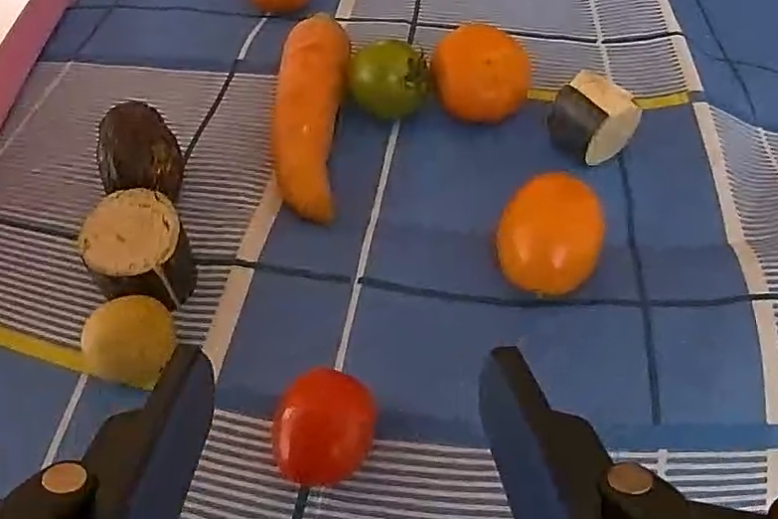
If I poke the right side of the orange at [553, 225], as seen in the image, does it move closer to the green fruit at [388, 78]?
(A) no
(B) yes

B

If a spotlight sweeping sideways lit the orange at [553, 225] first and then the carrot at [310, 82], which way was it moving, left or right?
(A) right
(B) left

B

Which of the orange at [553, 225] or the carrot at [310, 82] survives longer if the picture is cropped downward from its top?
(A) the carrot
(B) the orange

B

A scan reads the image's pixels row by row starting from the top. Which does it reach first, the carrot at [310, 82] or the orange at [553, 225]?
(A) the carrot
(B) the orange

A

